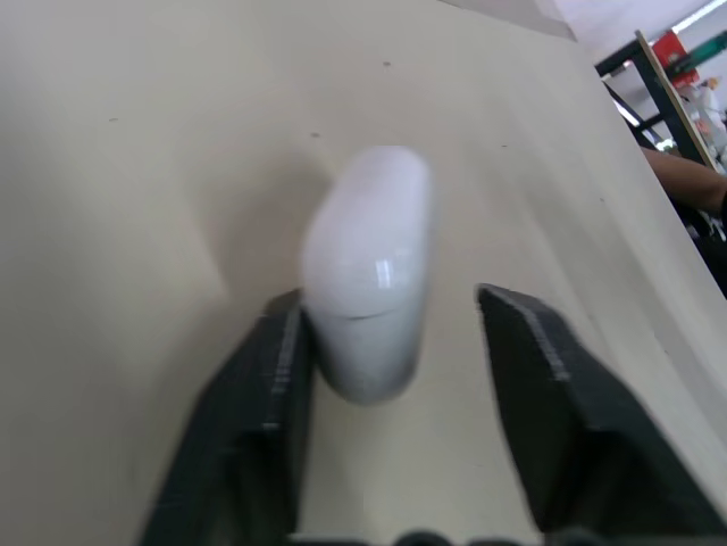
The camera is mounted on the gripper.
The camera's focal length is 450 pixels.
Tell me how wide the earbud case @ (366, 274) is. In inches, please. around 0.9 inches
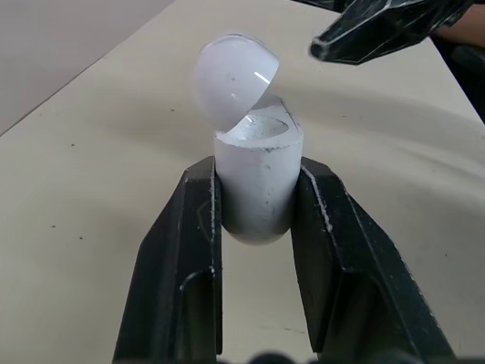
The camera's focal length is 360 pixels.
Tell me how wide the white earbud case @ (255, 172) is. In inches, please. around 0.8 inches
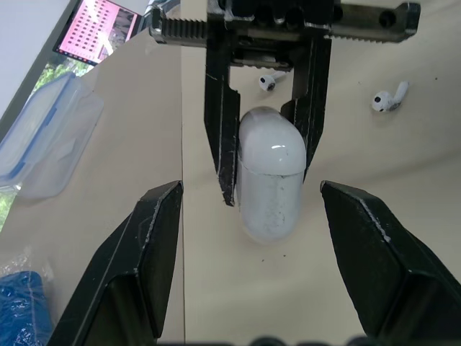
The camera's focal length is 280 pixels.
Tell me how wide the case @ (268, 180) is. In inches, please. around 1.0 inches
